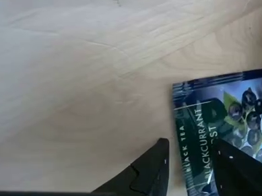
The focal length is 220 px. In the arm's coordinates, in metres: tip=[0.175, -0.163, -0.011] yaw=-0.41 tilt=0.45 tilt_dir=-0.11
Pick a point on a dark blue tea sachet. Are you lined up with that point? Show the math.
Dark blue tea sachet: at (242, 141)
Where the gripper would land: (183, 147)
Offset right in the image ≈ 0.034 m
Offset up in the image ≈ 0.000 m
Image right, in the arm's axes = (cos(yaw), sin(yaw)) = (cos(-0.41), sin(-0.41)) = (0.917, -0.399)
Image up, in the arm's axes = (-sin(yaw), cos(yaw)) = (0.399, 0.917)
Move = offset right × image right + offset up × image up = 0.034 × (0.917, -0.399) + 0.000 × (0.399, 0.917) = (0.031, -0.014) m
New position = tip + move = (0.175, -0.163) + (0.031, -0.014) = (0.206, -0.177) m
Distance to move = √(0.031² + (-0.014)²) = 0.034 m
Lined up (within 0.02 m)? 0.034 ≥ 0.02, so no
